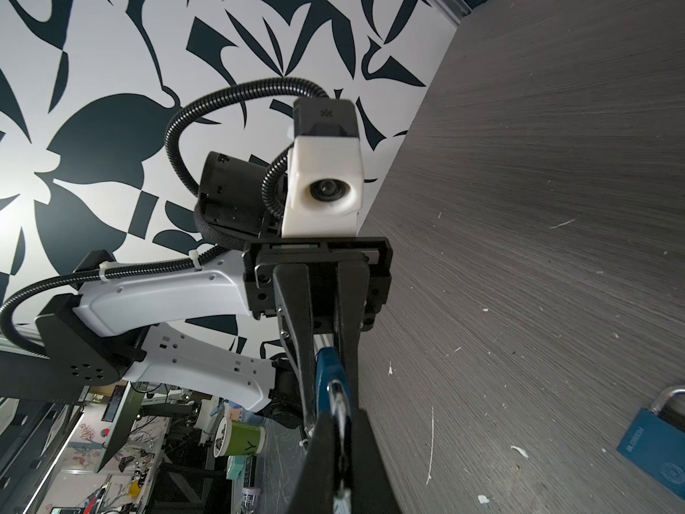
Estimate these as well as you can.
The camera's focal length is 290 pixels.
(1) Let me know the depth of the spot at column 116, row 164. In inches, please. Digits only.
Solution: 23
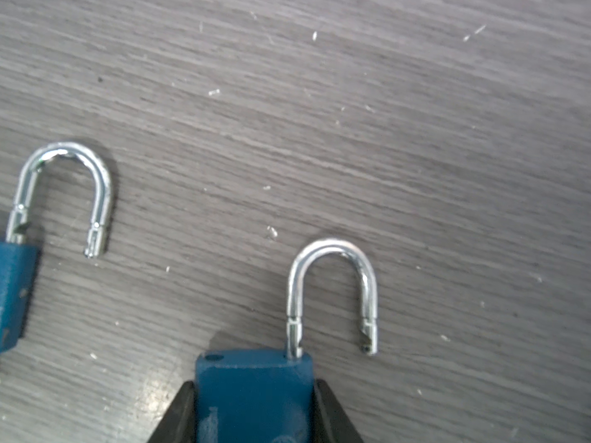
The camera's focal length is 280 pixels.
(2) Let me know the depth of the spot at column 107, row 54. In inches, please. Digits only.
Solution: 4
